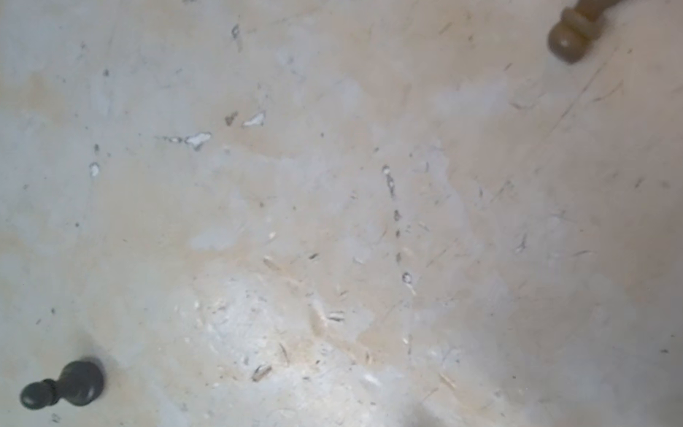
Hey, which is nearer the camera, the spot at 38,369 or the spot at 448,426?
the spot at 448,426
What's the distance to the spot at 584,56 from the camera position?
13.6cm
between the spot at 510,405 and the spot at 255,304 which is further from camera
the spot at 255,304
